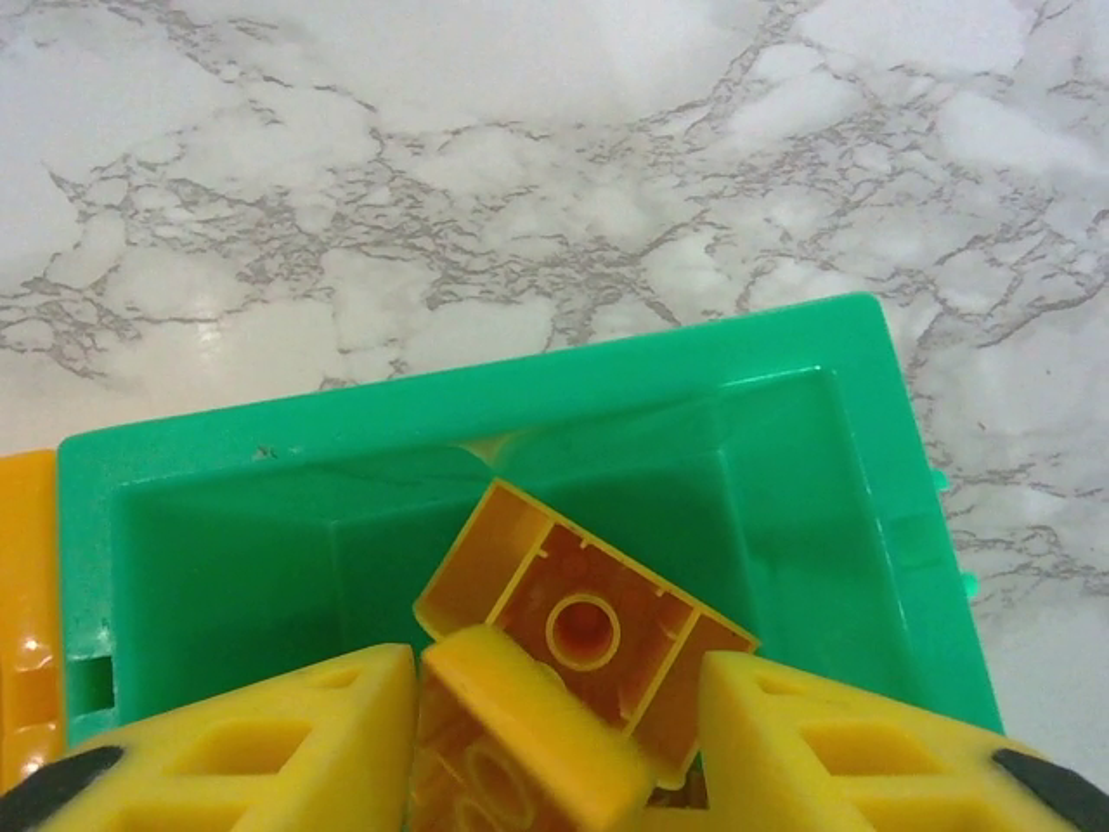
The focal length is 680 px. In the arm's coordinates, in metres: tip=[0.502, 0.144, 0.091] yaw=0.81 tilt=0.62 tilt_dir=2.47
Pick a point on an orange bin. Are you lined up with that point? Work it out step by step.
Orange bin: pixel (32, 728)
Where the gripper would land if lowered vertically: (568, 655)
Error right in the picture ≈ -0.071 m
Error up in the picture ≈ -0.007 m
Picture right, in the arm's axes = (cos(yaw), sin(yaw)) = (cos(0.81), sin(0.81)) = (0.689, 0.724)
Picture up, in the arm's axes = (-sin(yaw), cos(yaw)) = (-0.724, 0.689)
Move = error right × picture right + error up × picture up = -0.071 × (0.689, 0.724) + (-0.007) × (-0.724, 0.689) = (-0.044, -0.056) m
Target = tip + move = (0.502, 0.144) + (-0.044, -0.056) = (0.458, 0.088) m
Length of the move = √((-0.044)² + (-0.056)²) = 0.071 m
Lined up (within 0.02 m)? 0.071 ≥ 0.02, so no
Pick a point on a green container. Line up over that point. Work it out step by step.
Green container: pixel (245, 545)
Where the gripper would land if lowered vertically: (568, 655)
Error right in the picture ≈ -0.060 m
Error up in the picture ≈ 0.018 m
Picture right, in the arm's axes = (cos(yaw), sin(yaw)) = (cos(0.81), sin(0.81)) = (0.689, 0.724)
Picture up, in the arm's axes = (-sin(yaw), cos(yaw)) = (-0.724, 0.689)
Move = error right × picture right + error up × picture up = -0.060 × (0.689, 0.724) + 0.018 × (-0.724, 0.689) = (-0.054, -0.031) m
Target = tip + move = (0.502, 0.144) + (-0.054, -0.031) = (0.448, 0.113) m
Length of the move = √((-0.054)² + (-0.031)²) = 0.062 m
Lined up already (within 0.02 m)? 0.062 ≥ 0.02, so no
